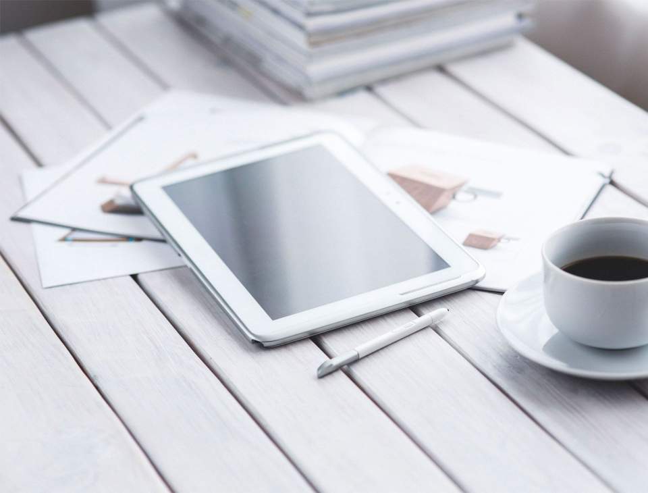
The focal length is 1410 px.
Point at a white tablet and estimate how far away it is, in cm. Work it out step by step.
Pixel: (304, 238)
Edge pixels: (134, 194), (482, 273)
Span in pixels = √((482 − 134)² + (273 − 194)²) = 357 px
True span ≈ 28.7 cm
Depth = focal length × true span ÷ span in pixels = 1410 × 28.7 ÷ 357 = 113.4 cm
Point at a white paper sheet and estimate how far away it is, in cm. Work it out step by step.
Pixel: (164, 148)
Edge pixels: (18, 213), (339, 119)
Span in pixels = √((339 − 18)² + (213 − 119)²) = 334 px
True span ≈ 31.7 cm
Depth = focal length × true span ÷ span in pixels = 1410 × 31.7 ÷ 334 = 133.8 cm
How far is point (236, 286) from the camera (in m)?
1.09
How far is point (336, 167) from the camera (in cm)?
121.8
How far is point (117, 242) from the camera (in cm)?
119.1
